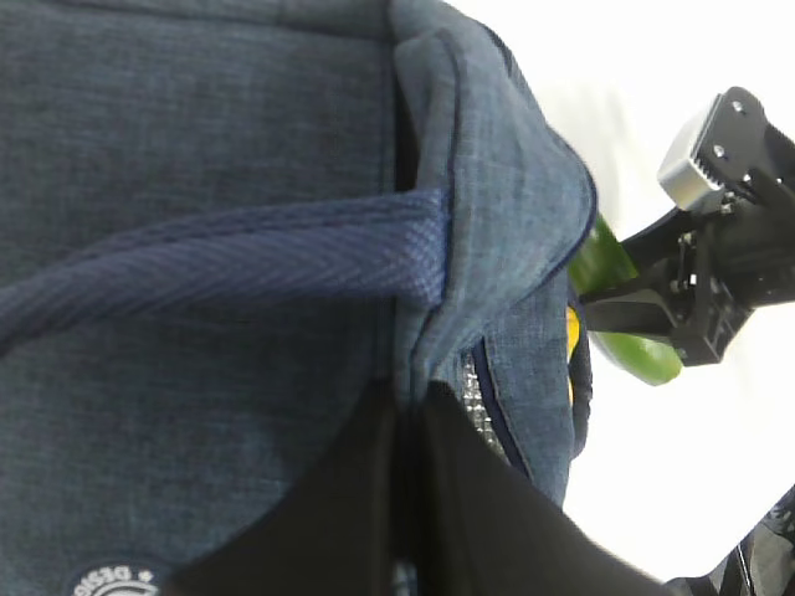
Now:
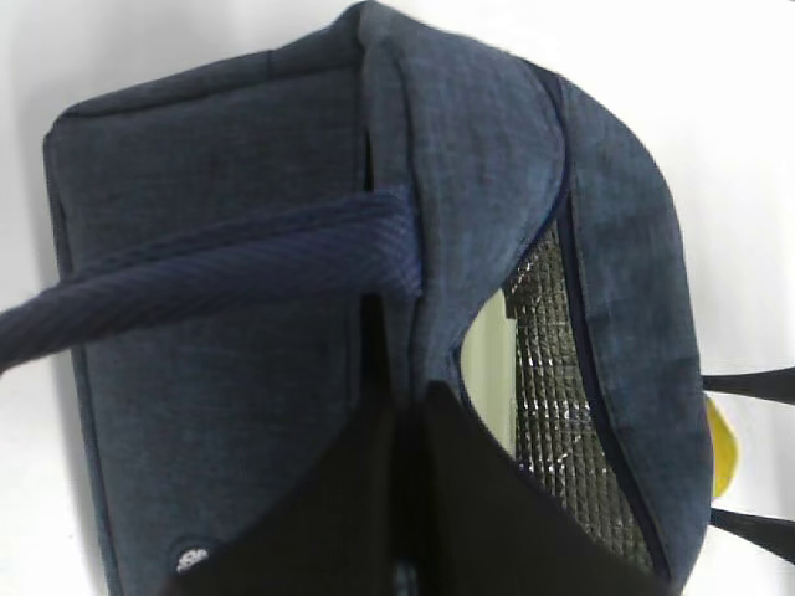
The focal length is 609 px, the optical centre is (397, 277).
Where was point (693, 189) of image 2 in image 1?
[590, 68]
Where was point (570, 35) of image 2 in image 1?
out of view
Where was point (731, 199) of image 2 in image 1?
[638, 72]
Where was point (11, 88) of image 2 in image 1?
out of view
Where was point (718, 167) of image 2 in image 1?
[618, 37]
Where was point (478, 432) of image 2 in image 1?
on the gripper
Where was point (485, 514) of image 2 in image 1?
on the gripper
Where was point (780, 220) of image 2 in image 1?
[701, 85]
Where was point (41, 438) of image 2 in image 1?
out of view
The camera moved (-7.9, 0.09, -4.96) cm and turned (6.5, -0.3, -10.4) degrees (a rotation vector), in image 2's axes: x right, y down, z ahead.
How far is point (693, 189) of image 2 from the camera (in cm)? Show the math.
Match in image 1: (590, 68)
Lens distortion: small
With the camera's turn undone = (590, 68) rotated by (-6.5, 0.3, 10.4) degrees = (616, 179)
Disparity in x = 616 − 693 = -77 px
Pixels from centre = 616 − 397 = 219 px
Depth = (focal length × move right − pixels from centre × move ahead) ÷ disparity = (609 × (-7.9) − 219 × (-4.96)) ÷ (-77) = (-4811.1 − (-1086.24)) ÷ (-77) = -3724.86 ÷ (-77) = 48.4 cm
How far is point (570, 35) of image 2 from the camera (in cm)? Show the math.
Match in image 1: out of view, so can't triangulate
Depth by eye ≈ 42.8 cm
